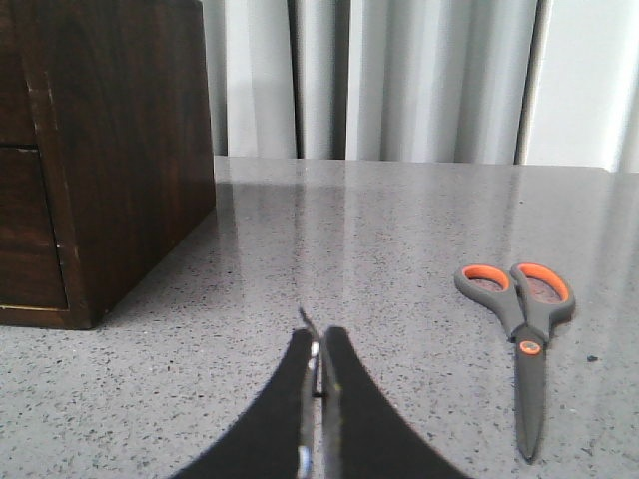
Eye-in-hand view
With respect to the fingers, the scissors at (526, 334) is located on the right.
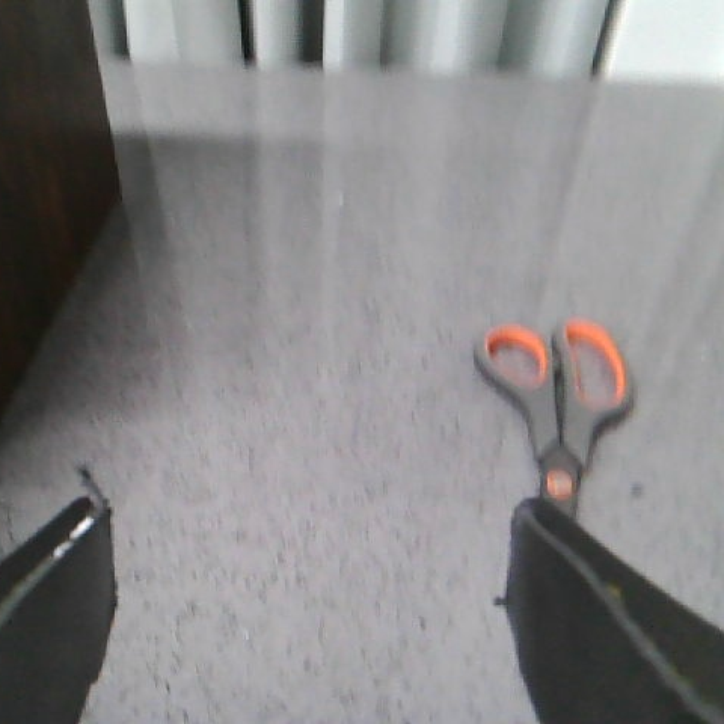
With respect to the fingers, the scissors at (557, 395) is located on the right.
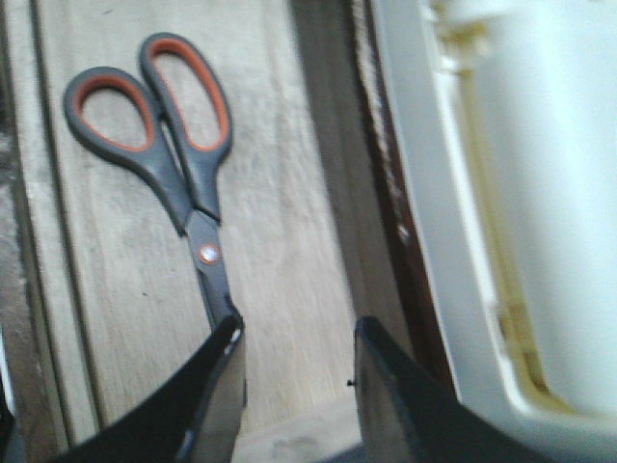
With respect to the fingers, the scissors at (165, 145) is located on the left.
